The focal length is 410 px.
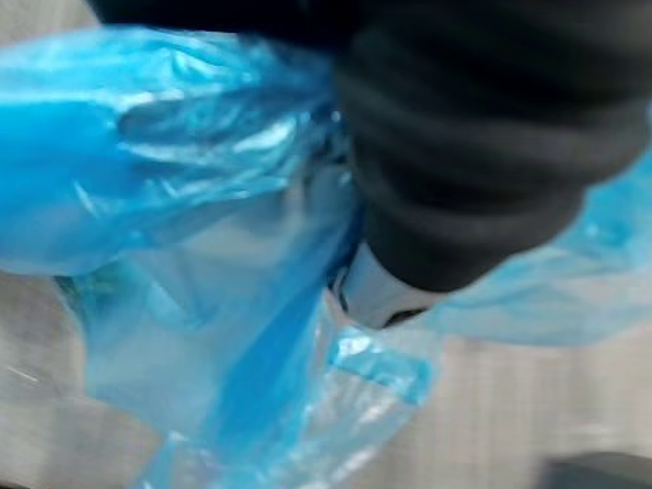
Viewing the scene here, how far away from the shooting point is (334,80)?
0.066 m

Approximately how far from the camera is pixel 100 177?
0.262ft

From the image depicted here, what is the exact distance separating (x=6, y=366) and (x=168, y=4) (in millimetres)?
555

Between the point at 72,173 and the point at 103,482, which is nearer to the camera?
the point at 72,173

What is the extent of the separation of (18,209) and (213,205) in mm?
41

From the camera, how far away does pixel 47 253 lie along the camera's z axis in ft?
0.313

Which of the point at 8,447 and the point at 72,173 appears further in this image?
the point at 8,447

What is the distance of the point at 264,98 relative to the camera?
79mm

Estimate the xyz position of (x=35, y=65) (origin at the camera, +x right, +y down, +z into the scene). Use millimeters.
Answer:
(-52, -32, 74)

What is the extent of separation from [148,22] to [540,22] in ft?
0.196

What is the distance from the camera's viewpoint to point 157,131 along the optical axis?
3.06 inches

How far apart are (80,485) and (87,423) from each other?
0.241 feet

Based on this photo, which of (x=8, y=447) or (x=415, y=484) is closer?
(x=8, y=447)

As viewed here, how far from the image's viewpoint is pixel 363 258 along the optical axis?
0.274 feet

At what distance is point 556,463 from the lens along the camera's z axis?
82.3 centimetres

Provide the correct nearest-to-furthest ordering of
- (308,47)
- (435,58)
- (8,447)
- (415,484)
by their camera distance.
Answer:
(435,58) → (308,47) → (8,447) → (415,484)

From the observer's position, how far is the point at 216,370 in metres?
0.130

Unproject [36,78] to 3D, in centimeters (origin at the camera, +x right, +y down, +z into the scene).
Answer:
(-4.9, -2.8, 7.1)

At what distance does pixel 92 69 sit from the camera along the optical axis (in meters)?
0.071

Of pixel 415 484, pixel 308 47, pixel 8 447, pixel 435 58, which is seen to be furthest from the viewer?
pixel 415 484

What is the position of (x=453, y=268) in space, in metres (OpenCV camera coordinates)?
(0.021, 0.004, 0.070)

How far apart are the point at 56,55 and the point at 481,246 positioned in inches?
3.13
